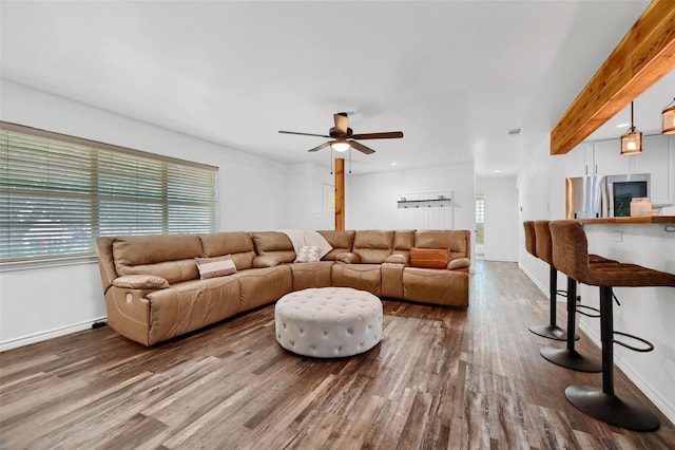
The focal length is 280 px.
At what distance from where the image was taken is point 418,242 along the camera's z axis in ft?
15.6

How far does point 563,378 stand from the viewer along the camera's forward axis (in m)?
2.06

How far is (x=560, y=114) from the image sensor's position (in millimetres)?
3559

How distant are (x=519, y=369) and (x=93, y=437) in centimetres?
279

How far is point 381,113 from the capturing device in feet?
11.7

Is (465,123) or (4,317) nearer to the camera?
(4,317)

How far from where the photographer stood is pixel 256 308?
3.87 metres

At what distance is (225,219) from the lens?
5.02m

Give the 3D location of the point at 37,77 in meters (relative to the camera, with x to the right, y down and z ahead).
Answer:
(-2.79, -1.37, 2.65)

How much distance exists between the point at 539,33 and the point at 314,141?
3300mm

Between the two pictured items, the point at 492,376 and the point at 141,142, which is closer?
the point at 492,376

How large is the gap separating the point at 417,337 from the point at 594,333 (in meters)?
1.68

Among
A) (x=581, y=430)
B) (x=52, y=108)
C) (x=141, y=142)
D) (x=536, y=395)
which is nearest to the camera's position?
(x=581, y=430)

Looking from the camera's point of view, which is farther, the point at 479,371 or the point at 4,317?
the point at 4,317

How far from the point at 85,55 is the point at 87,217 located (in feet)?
5.86

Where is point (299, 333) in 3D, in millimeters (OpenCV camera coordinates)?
(-331, 929, 2449)

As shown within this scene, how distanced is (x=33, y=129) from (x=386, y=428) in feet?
13.6

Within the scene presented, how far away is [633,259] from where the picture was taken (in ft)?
6.84

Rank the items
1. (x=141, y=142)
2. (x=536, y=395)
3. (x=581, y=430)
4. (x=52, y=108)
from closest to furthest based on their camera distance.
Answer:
(x=581, y=430) < (x=536, y=395) < (x=52, y=108) < (x=141, y=142)

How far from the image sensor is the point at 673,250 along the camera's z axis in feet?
5.44

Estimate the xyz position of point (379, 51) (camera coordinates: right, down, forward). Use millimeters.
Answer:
(332, -1382, 2270)

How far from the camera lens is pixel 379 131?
427 centimetres

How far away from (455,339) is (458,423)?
1.25 m
